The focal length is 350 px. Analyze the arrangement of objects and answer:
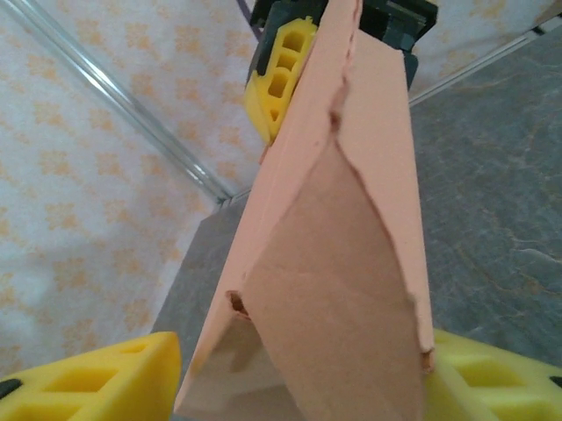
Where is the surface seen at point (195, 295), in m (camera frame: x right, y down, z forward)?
(-0.134, 0.138, 0.567)

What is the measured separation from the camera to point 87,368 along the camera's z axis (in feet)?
0.23

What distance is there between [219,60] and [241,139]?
6.64 inches

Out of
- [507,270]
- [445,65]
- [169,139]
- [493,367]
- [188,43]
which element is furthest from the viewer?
[169,139]

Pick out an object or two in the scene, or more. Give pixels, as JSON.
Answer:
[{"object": "box", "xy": [342, 263]}]

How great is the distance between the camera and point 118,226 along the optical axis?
614 mm

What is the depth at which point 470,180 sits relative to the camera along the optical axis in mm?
353

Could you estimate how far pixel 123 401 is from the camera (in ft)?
0.20

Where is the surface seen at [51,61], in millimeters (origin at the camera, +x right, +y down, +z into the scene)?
(-416, -276, 631)

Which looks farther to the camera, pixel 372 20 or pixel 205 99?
pixel 205 99

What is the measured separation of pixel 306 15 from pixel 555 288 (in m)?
0.24

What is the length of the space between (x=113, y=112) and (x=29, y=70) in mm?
151

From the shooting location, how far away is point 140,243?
63.7 cm

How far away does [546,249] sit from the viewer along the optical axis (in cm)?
26.0

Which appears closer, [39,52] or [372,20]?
[372,20]

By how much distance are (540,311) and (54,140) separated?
2.241ft

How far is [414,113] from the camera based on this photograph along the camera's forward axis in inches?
19.88

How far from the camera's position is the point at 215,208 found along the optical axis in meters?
0.82
